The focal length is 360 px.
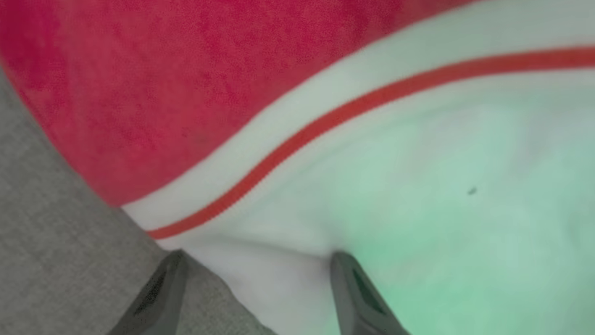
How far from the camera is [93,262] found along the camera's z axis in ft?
0.327

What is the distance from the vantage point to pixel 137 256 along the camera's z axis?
102 millimetres

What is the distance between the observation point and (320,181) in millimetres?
98

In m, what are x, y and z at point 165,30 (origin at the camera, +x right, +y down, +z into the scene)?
(-0.033, -0.034, 0.088)

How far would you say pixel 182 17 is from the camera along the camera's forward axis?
88 millimetres

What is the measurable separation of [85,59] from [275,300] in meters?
0.086

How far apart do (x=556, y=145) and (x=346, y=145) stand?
0.178 feet

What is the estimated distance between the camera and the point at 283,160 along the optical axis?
95 mm

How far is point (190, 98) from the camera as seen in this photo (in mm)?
91

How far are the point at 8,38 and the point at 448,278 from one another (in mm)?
133

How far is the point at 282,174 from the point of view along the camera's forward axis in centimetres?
9.6

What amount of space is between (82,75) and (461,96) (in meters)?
0.096

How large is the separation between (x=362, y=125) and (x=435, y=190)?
0.026 m

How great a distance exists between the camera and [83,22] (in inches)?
3.31

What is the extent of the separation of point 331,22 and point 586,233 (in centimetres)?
9.1

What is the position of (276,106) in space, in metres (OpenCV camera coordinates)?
(-0.006, -0.015, 0.094)

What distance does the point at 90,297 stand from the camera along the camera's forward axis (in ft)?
0.331

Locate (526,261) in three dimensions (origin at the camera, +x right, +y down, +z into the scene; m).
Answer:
(0.065, 0.027, 0.107)
